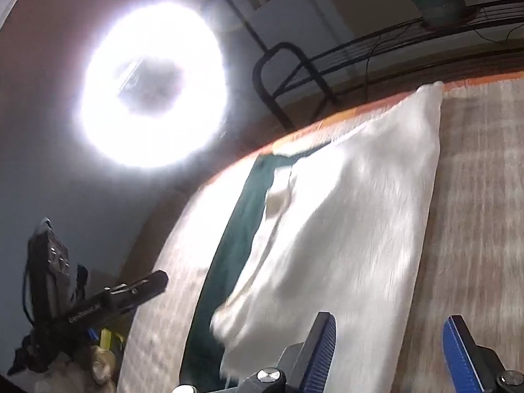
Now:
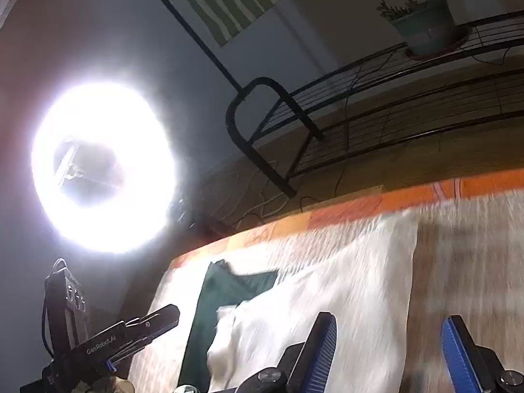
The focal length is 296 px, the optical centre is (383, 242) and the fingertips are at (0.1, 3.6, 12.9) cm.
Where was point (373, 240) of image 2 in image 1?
[413, 98]
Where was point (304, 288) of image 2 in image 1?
[352, 146]
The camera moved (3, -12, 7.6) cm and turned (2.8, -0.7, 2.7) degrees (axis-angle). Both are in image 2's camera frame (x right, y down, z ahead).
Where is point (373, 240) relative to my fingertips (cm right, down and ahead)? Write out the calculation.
Match in image 1: (413, 98)
Lens distortion: too large to triangulate
Depth by eye ≈ 17.8 cm
Right of the camera = (x − centre x) × depth / focal length = (373 − 383) × 17.8 / 296 = -0.6 cm
Down from the camera = (y − centre y) × depth / focal length = (240 − 242) × 17.8 / 296 = -0.1 cm
From the fingertips = (right, down, depth) − fingertips = (-0.6, -0.1, 17.8) − (0.1, 3.6, 12.9) = (-0.7, -3.7, 4.9) cm
Between the fingers? no
